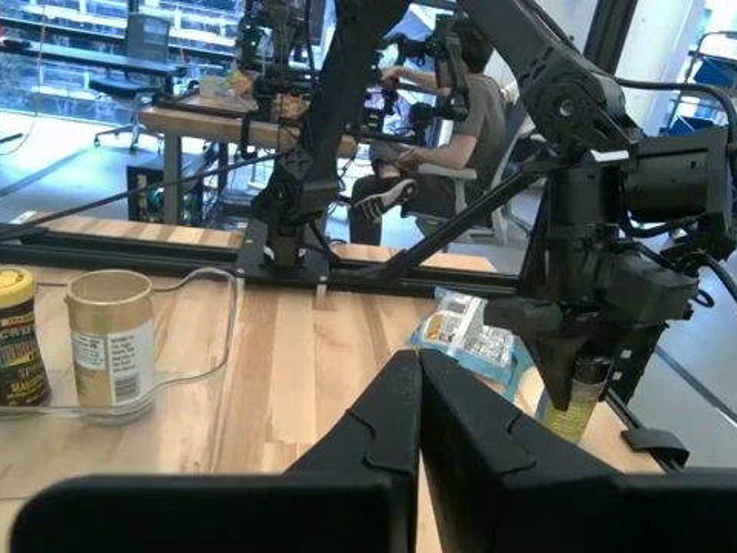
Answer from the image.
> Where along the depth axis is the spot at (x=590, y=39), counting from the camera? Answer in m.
About 0.602 metres
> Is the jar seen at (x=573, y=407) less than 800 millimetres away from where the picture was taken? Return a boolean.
True
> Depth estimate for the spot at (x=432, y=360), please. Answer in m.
About 0.098 metres
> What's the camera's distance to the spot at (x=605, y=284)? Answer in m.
About 0.373 metres
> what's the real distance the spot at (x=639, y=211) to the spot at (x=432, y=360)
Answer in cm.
About 34.0 centimetres
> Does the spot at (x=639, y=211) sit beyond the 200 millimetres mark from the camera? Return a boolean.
True
